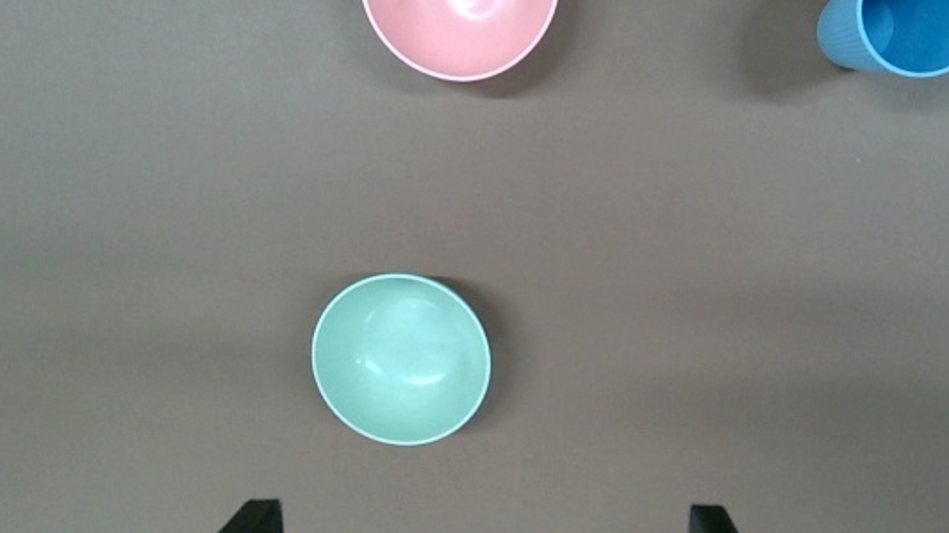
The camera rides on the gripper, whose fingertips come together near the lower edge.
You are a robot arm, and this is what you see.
How far should you strafe to line up with the pale green bowl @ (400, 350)? (in inches)
Answer:
Looks like 3.8 inches left.
From the tips of the fingers, how far forward along the approach axis is the pale green bowl? (in inches)
Answer:
15.6 inches in the pointing direction.
